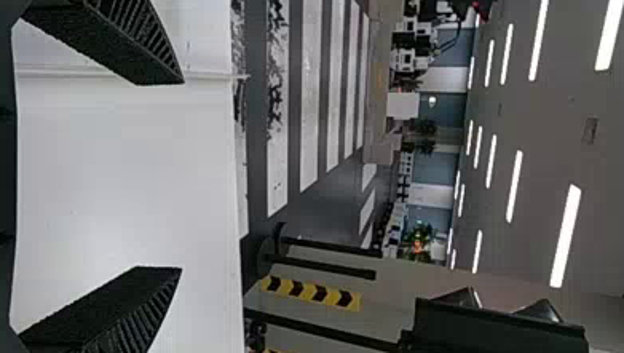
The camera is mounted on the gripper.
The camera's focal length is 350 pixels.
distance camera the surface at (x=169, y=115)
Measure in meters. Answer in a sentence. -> It's about 0.55 metres away.
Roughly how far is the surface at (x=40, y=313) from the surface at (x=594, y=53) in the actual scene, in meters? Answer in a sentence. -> It comes to 4.75 metres.
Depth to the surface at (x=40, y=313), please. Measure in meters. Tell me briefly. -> About 0.39 metres.
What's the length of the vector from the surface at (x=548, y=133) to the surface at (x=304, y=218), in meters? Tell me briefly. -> Just about 3.54 metres.
